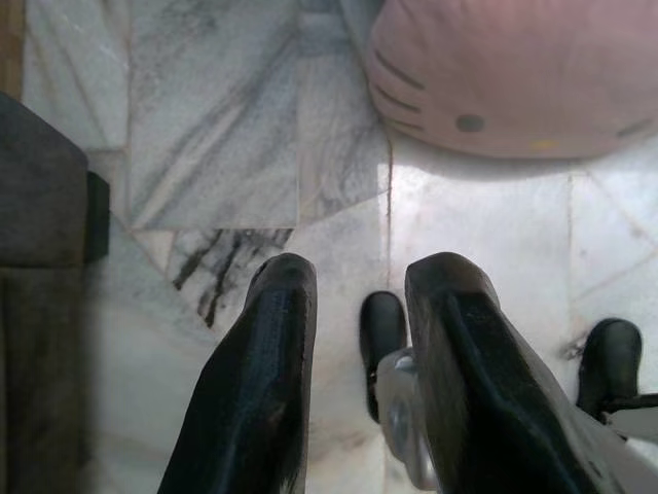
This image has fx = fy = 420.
The range from the camera to pixel <244, 111> is 67 cm.
Measured from the camera, the farther of pixel <373, 68> and pixel <328, 458> is pixel <328, 458>.
The distance between the lens and pixel <488, 19> is 37 cm.
The distance between the lens and pixel <423, 66> is 45 cm.
In this image, the depth of pixel <572, 101> is roughly 43 cm.
